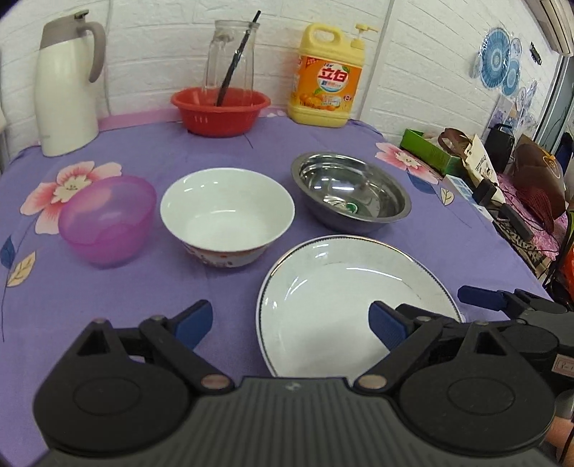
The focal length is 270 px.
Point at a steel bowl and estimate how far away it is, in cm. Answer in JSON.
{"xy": [349, 189], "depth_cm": 33.1}
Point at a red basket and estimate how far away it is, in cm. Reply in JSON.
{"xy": [220, 111], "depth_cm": 36.9}
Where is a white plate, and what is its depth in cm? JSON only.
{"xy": [354, 304], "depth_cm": 21.9}
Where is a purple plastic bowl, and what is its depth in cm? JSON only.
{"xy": [107, 218], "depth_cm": 23.1}
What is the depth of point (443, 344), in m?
0.080
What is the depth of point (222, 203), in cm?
25.6
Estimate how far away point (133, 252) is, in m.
0.208
